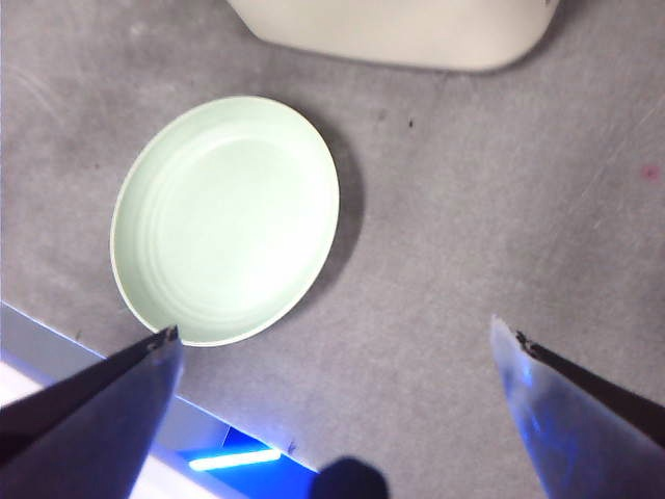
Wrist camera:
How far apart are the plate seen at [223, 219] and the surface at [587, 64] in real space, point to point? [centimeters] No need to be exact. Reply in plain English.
The distance of the plate seen at [223, 219] from the surface at [587, 64] is about 28 centimetres.
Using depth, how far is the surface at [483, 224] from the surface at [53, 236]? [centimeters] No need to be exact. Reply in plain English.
The distance from the surface at [483, 224] to the surface at [53, 236] is 38 centimetres.
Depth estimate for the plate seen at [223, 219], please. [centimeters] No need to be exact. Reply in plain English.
In camera coordinates, the plate seen at [223, 219] has a depth of 37 centimetres.
